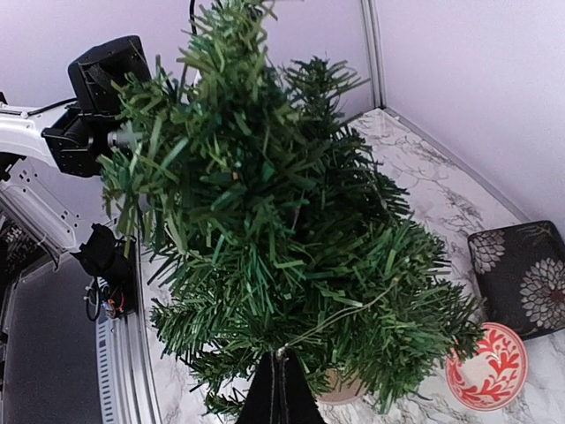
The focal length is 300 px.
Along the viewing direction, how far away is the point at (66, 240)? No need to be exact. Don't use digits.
forty-six centimetres
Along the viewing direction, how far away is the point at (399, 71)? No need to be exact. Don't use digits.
sixty-six centimetres
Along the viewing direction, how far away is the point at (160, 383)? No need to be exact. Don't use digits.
forty-two centimetres
